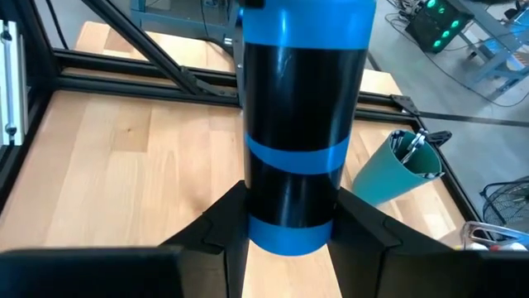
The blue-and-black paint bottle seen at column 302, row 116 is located 47 mm from the end effector's fingertips.
